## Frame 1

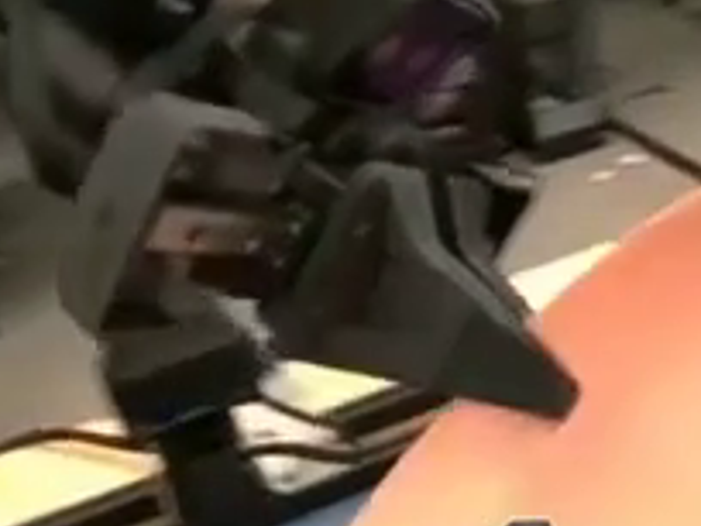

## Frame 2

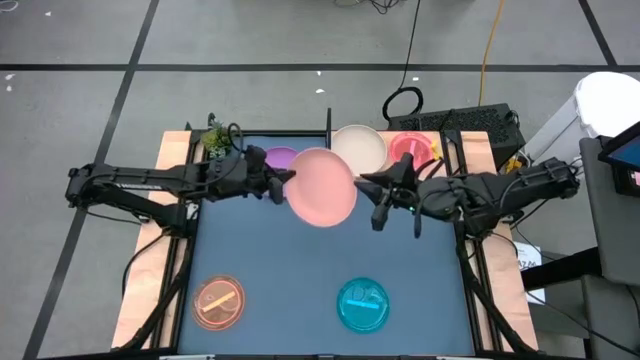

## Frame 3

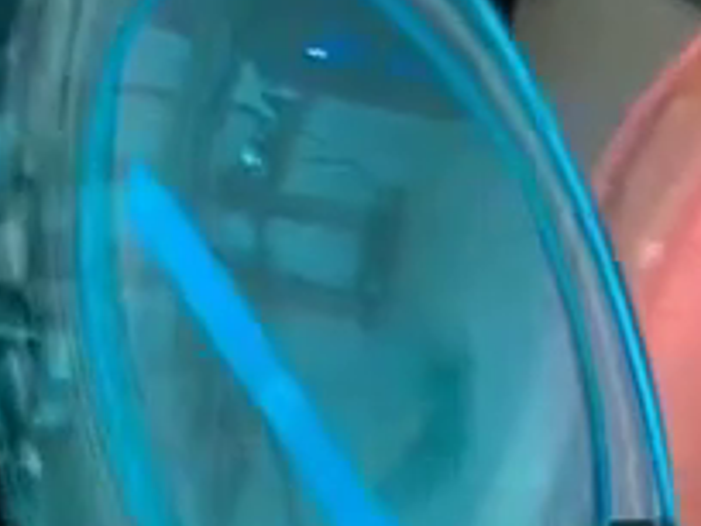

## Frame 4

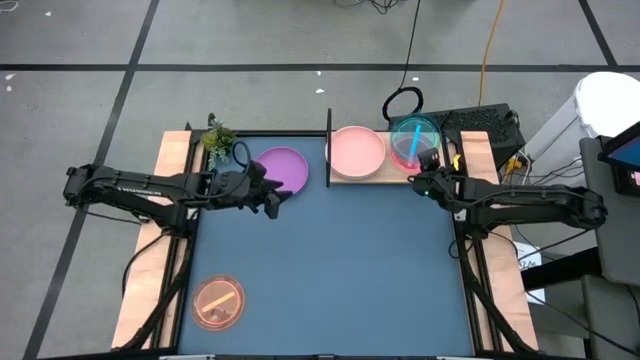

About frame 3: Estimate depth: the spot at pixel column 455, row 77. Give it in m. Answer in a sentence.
Measured from the camera, the spot at pixel column 455, row 77 is 0.138 metres away.
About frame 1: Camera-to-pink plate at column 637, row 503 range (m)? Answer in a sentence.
Relative to the camera, the pink plate at column 637, row 503 sits at a depth of 0.248 metres.
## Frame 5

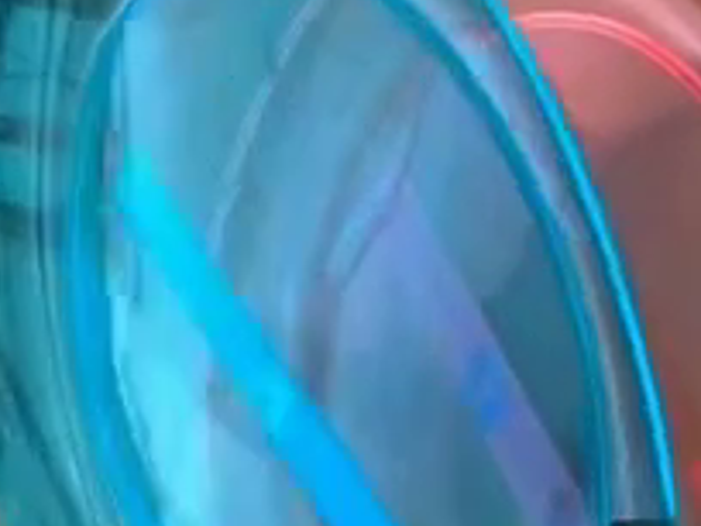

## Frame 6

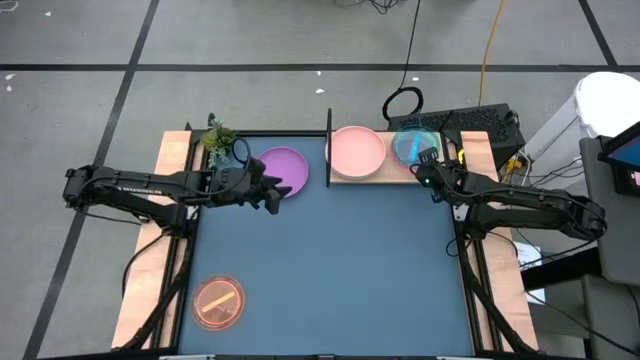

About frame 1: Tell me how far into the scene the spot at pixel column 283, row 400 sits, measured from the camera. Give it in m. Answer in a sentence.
The spot at pixel column 283, row 400 lies at roughly 0.761 metres from the camera.
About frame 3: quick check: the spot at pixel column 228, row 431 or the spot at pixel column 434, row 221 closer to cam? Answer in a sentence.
The nearer to the camera, of the spot at pixel column 228, row 431 and the spot at pixel column 434, row 221, is the spot at pixel column 434, row 221.
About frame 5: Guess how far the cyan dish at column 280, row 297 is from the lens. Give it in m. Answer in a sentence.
The camera depth at the cyan dish at column 280, row 297 is 0.167 metres.
